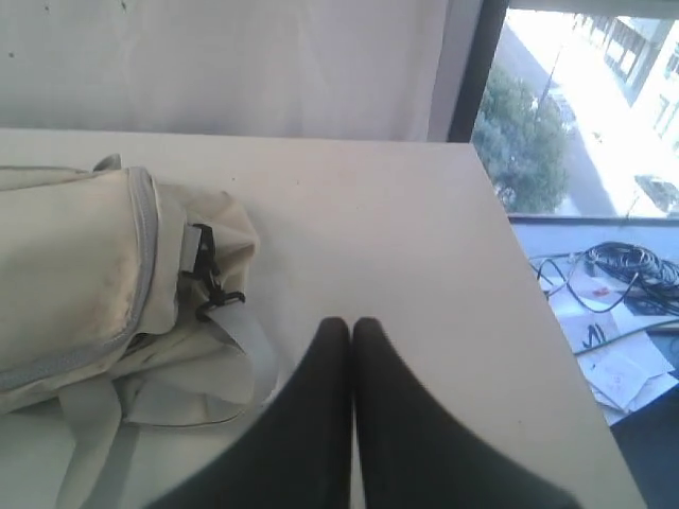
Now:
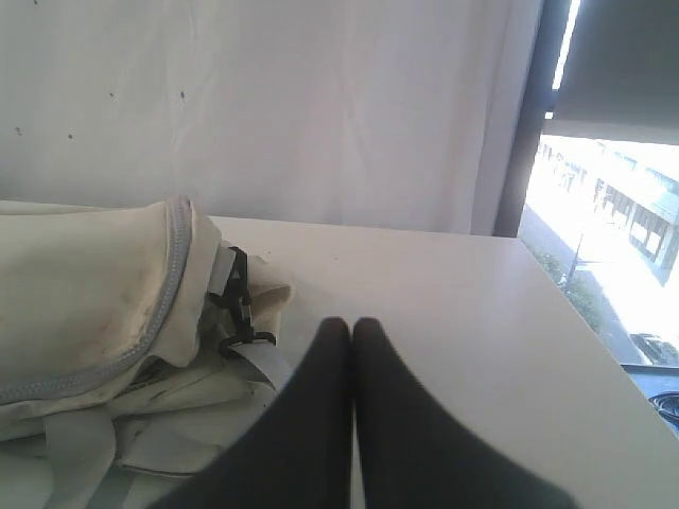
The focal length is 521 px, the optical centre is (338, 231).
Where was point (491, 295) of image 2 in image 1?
[441, 215]
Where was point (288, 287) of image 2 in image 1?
[253, 245]
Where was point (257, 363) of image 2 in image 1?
[231, 331]
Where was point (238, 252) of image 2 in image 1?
[203, 229]
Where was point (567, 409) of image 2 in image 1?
[492, 333]
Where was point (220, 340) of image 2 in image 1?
[196, 307]
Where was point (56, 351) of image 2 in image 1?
[55, 338]
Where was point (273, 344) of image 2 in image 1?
[242, 301]
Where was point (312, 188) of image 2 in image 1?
[271, 99]
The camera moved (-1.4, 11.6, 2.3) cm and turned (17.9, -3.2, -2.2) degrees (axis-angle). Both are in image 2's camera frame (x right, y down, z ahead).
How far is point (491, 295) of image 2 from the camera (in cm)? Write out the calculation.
Same point in image 1: (441, 215)
Lens distortion: small
Without the rotation = (441, 215) rotated by (-17.9, 3.2, 2.2) degrees = (474, 388)
Disparity in y = 388 - 295 = 93 px
Pixels from centre = 388 - 231 = 157 px
Depth = (focal length · move down - pixels from centre · move ahead) / disparity = (521 · 11.6 - 157 · 2.3) / 93 = (6043.6 - 361.1) / 93 = 5682.5 / 93 = 61.1 cm
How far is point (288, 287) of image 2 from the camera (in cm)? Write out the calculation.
Same point in image 1: (253, 245)
Lens distortion: small
Without the rotation = (253, 245) rotated by (-17.9, 3.2, 2.2) degrees = (275, 411)
Disparity in y = 411 - 287 = 124 px
Pixels from centre = 411 - 231 = 180 px
Depth = (focal length · move down - pixels from centre · move ahead) / disparity = (521 · 11.6 - 180 · 2.3) / 124 = (6043.6 - 414) / 124 = 5629.6 / 124 = 45.4 cm
